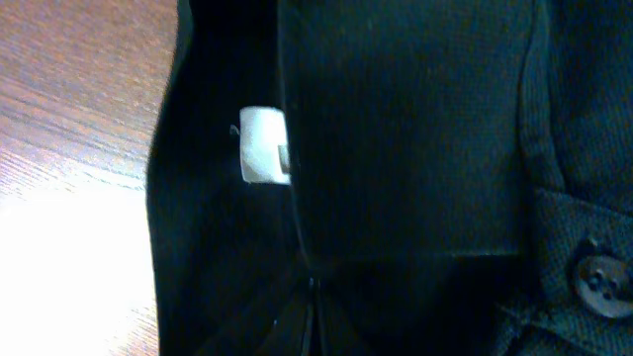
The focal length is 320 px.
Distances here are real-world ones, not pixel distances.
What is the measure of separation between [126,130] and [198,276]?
91 mm

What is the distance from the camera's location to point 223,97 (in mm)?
135

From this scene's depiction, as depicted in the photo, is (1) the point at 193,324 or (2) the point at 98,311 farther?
(2) the point at 98,311

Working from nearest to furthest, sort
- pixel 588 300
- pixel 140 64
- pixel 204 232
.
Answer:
pixel 588 300 → pixel 204 232 → pixel 140 64

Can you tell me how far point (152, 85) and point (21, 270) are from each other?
0.137m

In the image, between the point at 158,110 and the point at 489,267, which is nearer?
the point at 489,267

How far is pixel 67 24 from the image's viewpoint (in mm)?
172

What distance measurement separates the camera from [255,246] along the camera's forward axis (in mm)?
146

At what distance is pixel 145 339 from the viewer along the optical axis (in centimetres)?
17.9

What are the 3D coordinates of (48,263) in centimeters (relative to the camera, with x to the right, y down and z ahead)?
(-15.4, 5.0, 18.5)

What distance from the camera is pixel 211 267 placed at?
0.141 metres

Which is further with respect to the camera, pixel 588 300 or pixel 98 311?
pixel 98 311

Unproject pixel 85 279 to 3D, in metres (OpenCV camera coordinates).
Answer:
(-0.130, 0.058, 0.182)

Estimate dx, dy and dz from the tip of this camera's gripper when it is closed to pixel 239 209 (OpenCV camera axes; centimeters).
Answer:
(-3.3, -2.1, 4.8)

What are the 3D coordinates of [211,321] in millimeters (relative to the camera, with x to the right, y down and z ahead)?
(-46, 64, 142)

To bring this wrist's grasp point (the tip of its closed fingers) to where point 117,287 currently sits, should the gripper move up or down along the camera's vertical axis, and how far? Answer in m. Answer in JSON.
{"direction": "down", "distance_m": 0.027}

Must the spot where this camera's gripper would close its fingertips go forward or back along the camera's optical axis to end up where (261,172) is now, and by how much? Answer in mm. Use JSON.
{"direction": "forward", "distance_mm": 44}

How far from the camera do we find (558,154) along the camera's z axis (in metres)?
0.074

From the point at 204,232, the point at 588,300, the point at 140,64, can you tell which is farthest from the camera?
the point at 140,64

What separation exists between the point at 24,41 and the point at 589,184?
0.844ft

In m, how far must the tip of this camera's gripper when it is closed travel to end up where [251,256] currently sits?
0.058

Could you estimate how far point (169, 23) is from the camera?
16.4 cm

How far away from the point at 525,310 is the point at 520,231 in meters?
0.017

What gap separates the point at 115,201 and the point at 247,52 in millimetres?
111

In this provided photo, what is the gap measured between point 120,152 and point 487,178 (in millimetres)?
176

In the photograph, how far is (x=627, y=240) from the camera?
2.44 inches

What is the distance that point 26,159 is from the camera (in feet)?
0.596
